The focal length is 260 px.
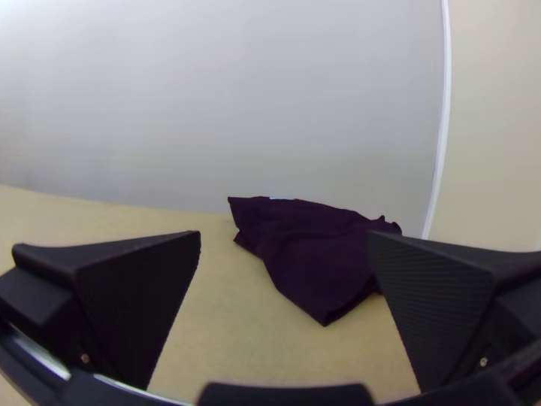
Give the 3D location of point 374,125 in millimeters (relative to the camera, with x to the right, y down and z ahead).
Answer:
(269, -198, 608)

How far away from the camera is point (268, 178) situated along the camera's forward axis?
2.099 feet

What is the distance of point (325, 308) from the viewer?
0.860ft

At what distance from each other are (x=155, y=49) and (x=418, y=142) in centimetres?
75.7

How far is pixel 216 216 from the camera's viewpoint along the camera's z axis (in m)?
0.554

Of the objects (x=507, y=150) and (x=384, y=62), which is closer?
(x=507, y=150)

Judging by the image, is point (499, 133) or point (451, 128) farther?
point (451, 128)

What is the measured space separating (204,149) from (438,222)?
707 millimetres

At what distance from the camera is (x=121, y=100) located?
1.834 feet

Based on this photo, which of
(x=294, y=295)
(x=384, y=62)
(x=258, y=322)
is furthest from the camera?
(x=384, y=62)

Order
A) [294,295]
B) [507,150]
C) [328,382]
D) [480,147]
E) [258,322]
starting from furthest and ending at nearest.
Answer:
[480,147], [507,150], [294,295], [258,322], [328,382]

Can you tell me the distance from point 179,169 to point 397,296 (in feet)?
2.034

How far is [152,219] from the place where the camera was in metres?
0.504

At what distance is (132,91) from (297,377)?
684 mm

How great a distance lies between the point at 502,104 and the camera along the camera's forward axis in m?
0.380

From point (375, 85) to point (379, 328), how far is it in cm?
57.0

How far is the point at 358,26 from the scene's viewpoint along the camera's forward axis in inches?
20.50

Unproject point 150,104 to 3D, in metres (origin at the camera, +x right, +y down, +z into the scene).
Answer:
(-0.308, -0.240, 0.568)

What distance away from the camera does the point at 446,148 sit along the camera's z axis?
0.617 metres

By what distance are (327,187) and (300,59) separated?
331 mm

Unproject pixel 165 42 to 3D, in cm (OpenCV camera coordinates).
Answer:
(-27.5, -39.3, 52.0)

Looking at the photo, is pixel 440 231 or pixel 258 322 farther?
pixel 440 231

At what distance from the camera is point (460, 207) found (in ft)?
1.867
